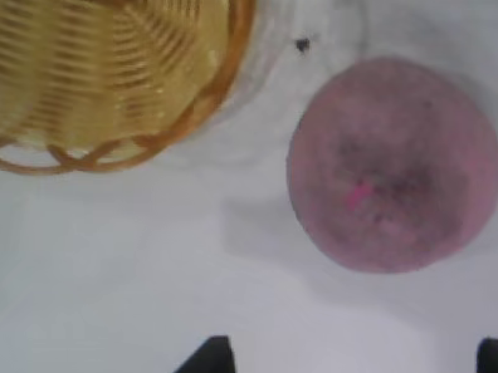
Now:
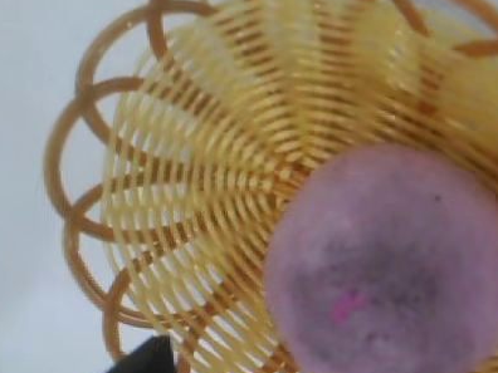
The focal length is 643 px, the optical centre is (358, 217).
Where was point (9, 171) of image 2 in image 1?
out of view
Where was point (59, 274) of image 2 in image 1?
out of view
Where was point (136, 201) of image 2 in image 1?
out of view
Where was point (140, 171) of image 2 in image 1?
out of view
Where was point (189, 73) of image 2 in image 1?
out of view
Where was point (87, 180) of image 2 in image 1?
out of view
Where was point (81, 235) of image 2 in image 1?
out of view
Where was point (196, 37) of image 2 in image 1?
out of view
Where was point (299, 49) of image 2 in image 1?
out of view
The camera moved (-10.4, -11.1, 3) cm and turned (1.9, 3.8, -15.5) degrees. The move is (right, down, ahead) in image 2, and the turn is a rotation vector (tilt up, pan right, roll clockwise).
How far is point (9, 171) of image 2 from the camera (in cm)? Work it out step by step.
In image 1: out of view, so can't triangulate
Estimated depth ~ 20.9 cm
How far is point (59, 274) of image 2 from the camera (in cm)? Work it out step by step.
In image 1: out of view, so can't triangulate
Estimated depth ~ 21.1 cm
